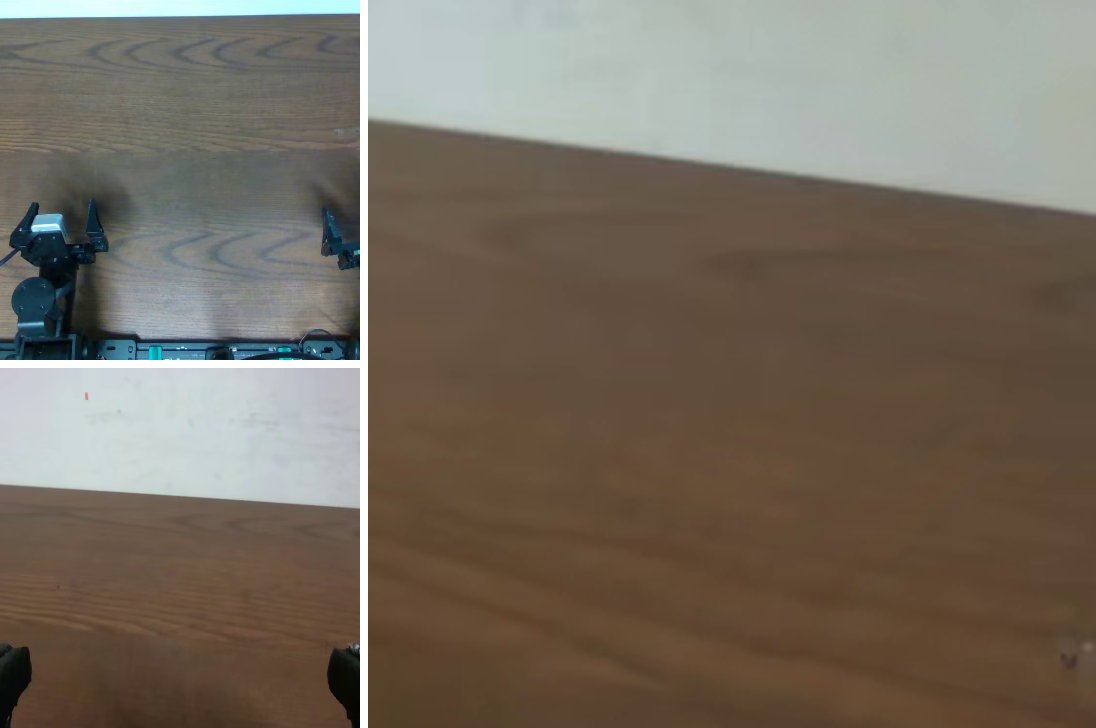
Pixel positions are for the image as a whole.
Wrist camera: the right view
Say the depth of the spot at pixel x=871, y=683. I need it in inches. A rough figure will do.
13 in.
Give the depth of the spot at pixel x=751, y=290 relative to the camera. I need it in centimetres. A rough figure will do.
52 cm.
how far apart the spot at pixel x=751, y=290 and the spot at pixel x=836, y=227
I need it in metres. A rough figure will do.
0.07 m.
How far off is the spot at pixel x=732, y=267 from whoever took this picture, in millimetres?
539 mm.
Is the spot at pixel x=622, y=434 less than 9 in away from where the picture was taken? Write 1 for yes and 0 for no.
0
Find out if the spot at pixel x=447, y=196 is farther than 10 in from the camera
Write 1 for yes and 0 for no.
1
